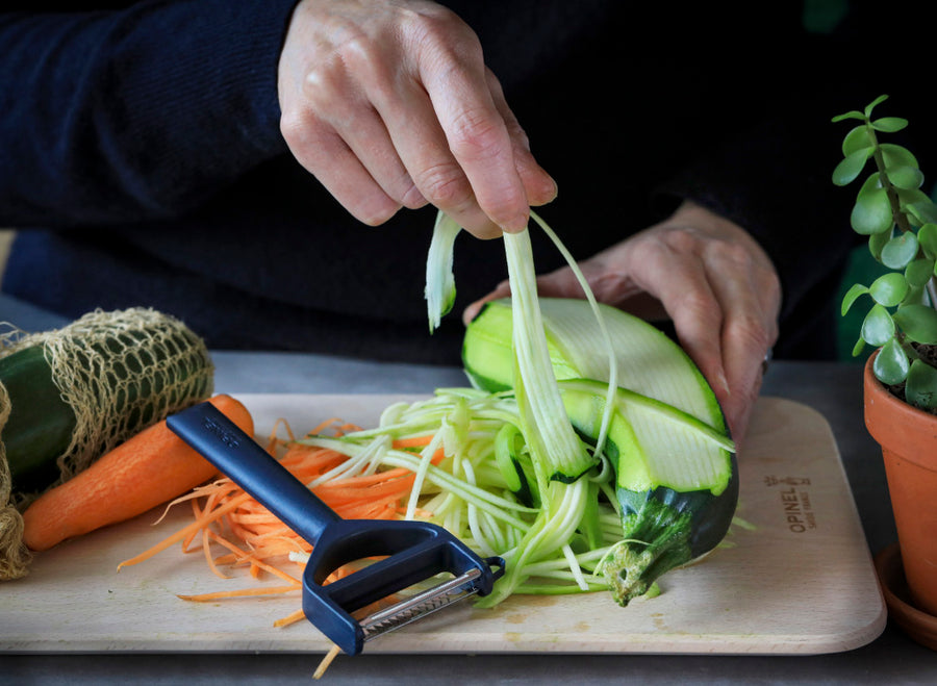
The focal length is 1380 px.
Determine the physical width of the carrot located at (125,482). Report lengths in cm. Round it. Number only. 3
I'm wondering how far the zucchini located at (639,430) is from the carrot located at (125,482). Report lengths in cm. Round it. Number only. 24
